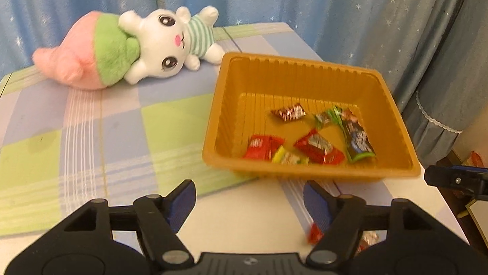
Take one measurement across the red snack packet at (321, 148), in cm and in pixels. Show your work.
Actual span ≈ 3.5 cm
Edge pixels: (311, 160), (328, 141)
Span in pixels = √((328 - 311)² + (160 - 141)²) = 25 px
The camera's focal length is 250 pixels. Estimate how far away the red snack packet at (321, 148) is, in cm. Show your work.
Distance = focal length × actual span / span in pixels = 250 × 3.5 / 25 = 35.0 cm
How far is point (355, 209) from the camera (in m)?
0.086
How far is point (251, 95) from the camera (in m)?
0.428
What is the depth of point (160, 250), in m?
0.063
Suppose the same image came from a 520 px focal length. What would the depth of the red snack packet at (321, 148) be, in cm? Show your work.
Distance = focal length × actual span / span in pixels = 520 × 3.5 / 25 = 72.8 cm
